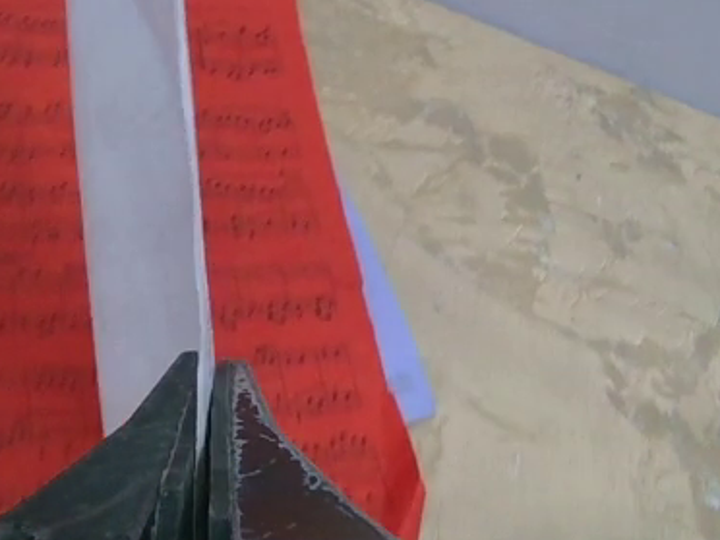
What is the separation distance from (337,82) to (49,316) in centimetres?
19.1

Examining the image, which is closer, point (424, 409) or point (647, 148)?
point (424, 409)

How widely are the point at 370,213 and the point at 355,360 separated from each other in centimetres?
7.6

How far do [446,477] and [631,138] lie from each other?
0.242m

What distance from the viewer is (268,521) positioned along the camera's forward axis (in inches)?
3.03

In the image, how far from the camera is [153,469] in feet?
0.293

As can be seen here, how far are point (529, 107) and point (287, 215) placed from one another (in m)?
0.172

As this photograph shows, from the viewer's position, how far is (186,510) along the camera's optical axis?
0.086 m

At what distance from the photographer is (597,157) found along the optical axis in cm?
46.9

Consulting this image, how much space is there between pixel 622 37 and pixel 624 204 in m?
0.101

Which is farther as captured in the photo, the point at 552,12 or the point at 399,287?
the point at 552,12

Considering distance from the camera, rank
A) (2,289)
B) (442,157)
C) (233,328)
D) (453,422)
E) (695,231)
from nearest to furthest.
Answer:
(2,289) → (233,328) → (453,422) → (442,157) → (695,231)

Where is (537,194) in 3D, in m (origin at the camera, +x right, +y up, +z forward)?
(0.088, 0.039, 0.436)

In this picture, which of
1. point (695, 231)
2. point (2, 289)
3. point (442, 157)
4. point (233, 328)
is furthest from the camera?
point (695, 231)

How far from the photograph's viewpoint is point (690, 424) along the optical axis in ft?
1.349

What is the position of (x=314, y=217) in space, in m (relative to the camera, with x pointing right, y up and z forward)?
(-0.021, 0.023, 0.369)

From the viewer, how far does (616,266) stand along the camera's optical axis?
437mm

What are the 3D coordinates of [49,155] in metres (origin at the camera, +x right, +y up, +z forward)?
(-0.127, 0.047, 0.327)

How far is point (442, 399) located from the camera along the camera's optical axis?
1.181ft

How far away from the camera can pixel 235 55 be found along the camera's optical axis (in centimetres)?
39.1

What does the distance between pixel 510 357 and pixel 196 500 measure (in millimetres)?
307

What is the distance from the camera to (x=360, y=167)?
39.6 cm

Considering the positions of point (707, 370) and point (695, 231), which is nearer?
point (707, 370)
